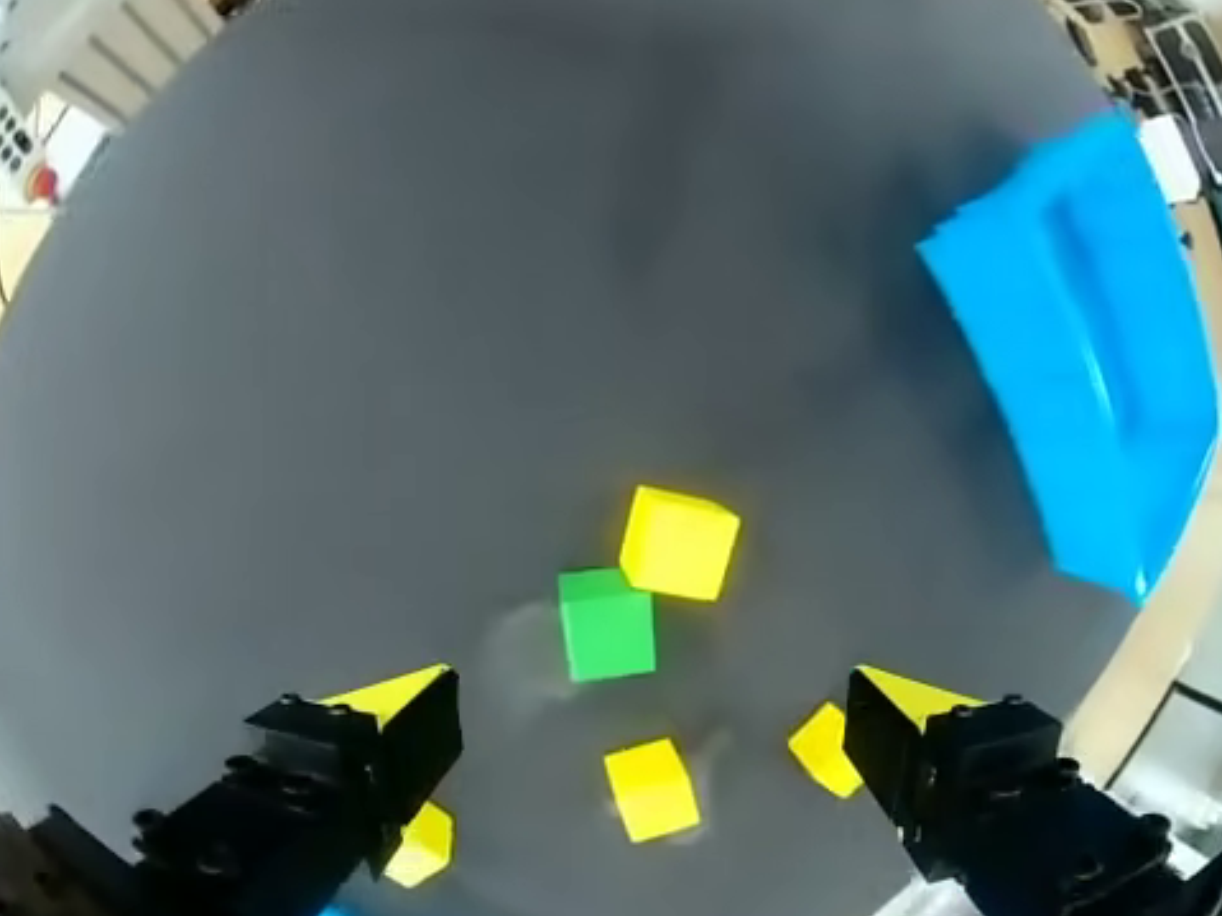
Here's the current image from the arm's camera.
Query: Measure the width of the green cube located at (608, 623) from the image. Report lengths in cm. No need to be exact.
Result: 3
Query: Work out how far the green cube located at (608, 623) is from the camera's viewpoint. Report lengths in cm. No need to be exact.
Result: 17
